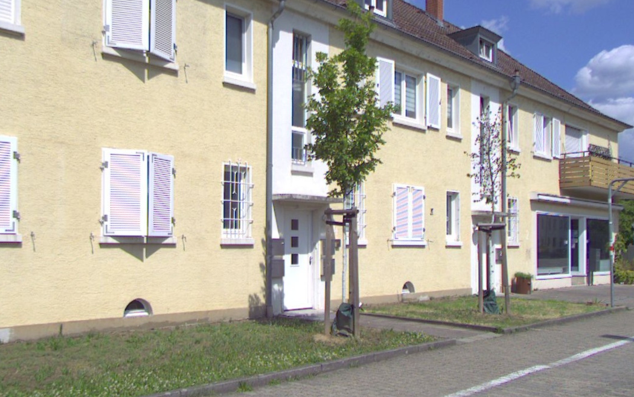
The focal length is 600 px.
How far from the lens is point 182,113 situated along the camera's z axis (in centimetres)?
1040

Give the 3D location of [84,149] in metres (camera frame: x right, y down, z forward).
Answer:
(-3.60, -0.74, 8.99)

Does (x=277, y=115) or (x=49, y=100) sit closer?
(x=49, y=100)

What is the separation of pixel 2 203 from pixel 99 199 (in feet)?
4.98

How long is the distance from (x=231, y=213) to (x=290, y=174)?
6.23 feet

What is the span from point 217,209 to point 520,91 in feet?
41.9

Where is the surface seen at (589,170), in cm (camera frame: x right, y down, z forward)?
(911, -89, 2189)

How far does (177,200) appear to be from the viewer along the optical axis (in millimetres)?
10216

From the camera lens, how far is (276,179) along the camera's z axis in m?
12.1

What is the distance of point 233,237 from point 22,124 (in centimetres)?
425

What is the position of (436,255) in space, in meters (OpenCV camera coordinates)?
(3.09, 1.46, 16.26)

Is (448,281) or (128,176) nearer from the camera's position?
(128,176)

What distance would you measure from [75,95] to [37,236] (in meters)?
2.18

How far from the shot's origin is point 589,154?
21944mm

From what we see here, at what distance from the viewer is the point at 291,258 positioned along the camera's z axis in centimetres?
1251

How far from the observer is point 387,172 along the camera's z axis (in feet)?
48.6

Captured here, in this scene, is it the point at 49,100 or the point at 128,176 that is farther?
the point at 128,176

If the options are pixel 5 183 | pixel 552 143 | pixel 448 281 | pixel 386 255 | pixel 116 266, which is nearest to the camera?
pixel 5 183

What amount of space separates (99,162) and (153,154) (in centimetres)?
88

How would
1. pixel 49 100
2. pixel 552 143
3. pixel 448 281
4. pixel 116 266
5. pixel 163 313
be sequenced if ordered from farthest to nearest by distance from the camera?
pixel 552 143 > pixel 448 281 > pixel 163 313 > pixel 116 266 > pixel 49 100

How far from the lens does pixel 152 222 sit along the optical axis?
9.55 meters

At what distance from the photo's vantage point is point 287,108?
40.5 feet

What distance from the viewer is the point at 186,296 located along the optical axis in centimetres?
1025
